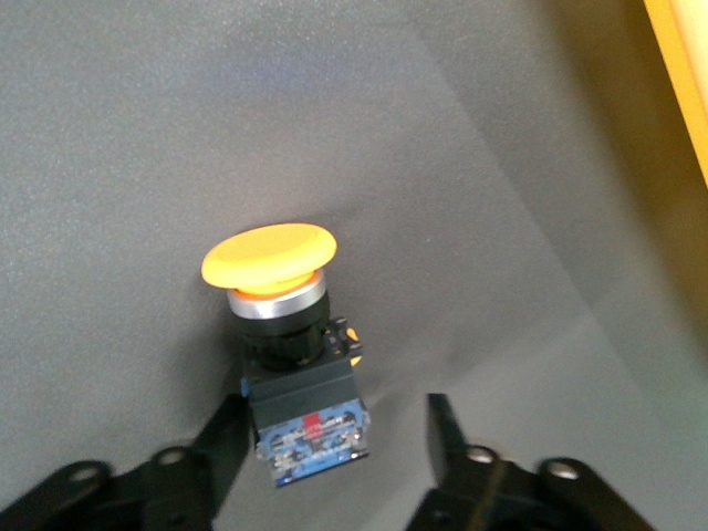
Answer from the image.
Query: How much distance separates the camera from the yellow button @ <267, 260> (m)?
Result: Maybe 0.114 meters.
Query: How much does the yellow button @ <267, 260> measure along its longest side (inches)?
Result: Roughly 1.5 inches at its longest.
